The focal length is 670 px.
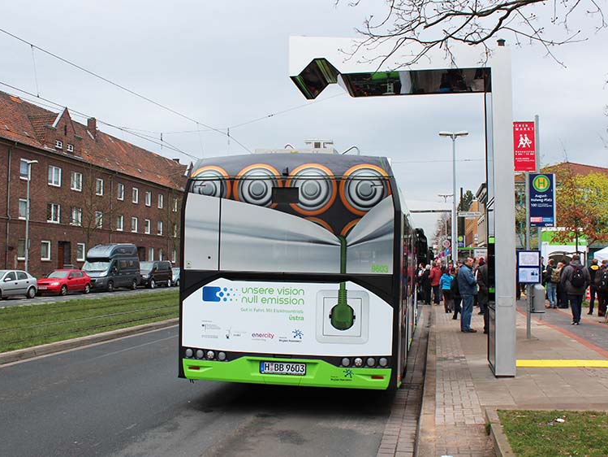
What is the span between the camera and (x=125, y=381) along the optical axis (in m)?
9.45

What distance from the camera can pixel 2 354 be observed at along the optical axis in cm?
1097

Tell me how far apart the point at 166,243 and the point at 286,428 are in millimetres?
61387

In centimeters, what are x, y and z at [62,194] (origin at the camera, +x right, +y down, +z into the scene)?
(-1731, -241, 4820)

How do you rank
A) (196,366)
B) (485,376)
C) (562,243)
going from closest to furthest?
(196,366) → (485,376) → (562,243)

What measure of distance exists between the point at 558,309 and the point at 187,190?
18.3 m

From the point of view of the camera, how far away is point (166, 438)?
6.51 metres

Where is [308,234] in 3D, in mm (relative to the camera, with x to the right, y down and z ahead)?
(54, 67, 7453)

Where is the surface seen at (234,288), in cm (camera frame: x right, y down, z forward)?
(-78, 67, 755)

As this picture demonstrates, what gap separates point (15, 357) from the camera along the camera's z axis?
11145mm

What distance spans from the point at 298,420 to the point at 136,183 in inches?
2201

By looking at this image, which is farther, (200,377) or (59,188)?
(59,188)

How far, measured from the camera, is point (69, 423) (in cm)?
694

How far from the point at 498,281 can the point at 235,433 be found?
4.19 metres

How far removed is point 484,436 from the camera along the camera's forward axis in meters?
6.20

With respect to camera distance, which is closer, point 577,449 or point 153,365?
point 577,449

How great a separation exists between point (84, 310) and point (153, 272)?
24.5 metres

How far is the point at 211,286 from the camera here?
7594mm

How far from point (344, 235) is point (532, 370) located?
4.02 m

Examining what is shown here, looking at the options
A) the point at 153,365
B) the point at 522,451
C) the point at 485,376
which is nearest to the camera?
the point at 522,451

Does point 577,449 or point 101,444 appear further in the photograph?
point 101,444

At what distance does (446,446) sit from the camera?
595cm

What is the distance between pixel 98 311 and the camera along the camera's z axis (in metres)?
20.9
